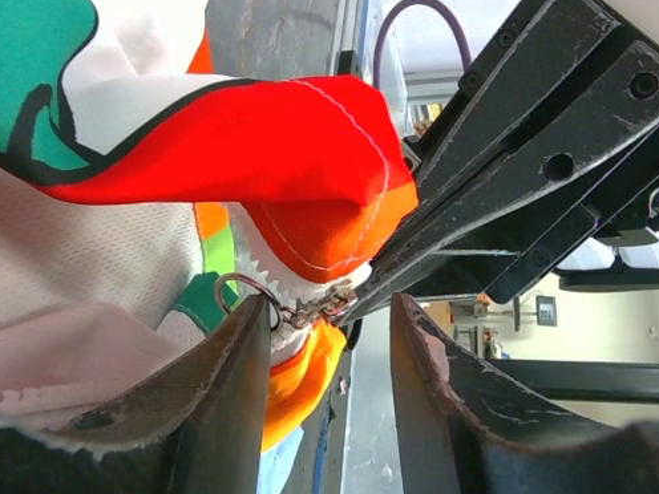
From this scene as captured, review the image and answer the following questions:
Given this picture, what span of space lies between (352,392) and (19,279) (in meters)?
0.33

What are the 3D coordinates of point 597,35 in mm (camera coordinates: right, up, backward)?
(81, 64, -169)

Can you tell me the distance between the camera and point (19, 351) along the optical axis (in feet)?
0.39

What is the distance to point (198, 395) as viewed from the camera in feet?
0.27

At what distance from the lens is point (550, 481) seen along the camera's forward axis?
4.5cm

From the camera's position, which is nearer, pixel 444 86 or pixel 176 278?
pixel 176 278

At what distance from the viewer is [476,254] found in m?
0.20

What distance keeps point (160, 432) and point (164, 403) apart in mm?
17

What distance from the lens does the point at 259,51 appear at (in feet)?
0.86

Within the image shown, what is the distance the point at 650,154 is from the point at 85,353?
0.607 ft

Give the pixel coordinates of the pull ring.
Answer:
[246,294]

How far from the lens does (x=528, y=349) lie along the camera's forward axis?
3832mm

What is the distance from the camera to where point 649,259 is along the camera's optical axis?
18.99 inches

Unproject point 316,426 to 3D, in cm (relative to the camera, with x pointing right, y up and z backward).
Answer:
(-0.7, -10.5, -33.7)

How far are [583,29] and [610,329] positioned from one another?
3.96 meters

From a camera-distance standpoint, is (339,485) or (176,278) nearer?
(176,278)

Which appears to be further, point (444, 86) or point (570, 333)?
point (570, 333)

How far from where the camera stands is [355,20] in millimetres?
465
